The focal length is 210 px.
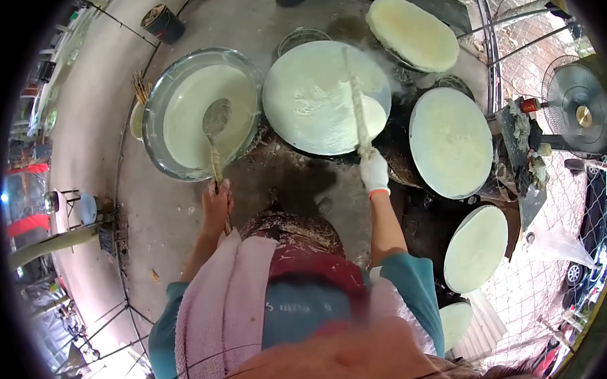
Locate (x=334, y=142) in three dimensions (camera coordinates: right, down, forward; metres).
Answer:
(0.088, -0.136, 0.584)

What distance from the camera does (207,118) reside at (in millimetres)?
425

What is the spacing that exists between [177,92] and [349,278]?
0.973 metres

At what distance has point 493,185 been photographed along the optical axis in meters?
0.667

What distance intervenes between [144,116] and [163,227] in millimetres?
1153

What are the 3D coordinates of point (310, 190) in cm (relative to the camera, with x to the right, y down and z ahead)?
(4.7, 1.0, 140.2)

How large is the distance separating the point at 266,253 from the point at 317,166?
1.079 m

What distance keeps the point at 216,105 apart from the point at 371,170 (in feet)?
1.338

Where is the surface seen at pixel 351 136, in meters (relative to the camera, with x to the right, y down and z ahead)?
(0.136, -0.156, 0.576)

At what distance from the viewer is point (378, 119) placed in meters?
0.553

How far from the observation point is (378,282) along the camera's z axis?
0.265 meters

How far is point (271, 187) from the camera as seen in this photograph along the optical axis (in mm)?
1361

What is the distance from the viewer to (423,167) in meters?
0.567

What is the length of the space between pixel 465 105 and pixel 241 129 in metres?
0.822

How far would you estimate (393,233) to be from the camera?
17.55 inches

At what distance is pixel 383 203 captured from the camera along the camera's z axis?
466 mm

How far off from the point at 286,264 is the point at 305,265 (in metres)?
0.029

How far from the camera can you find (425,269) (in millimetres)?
352
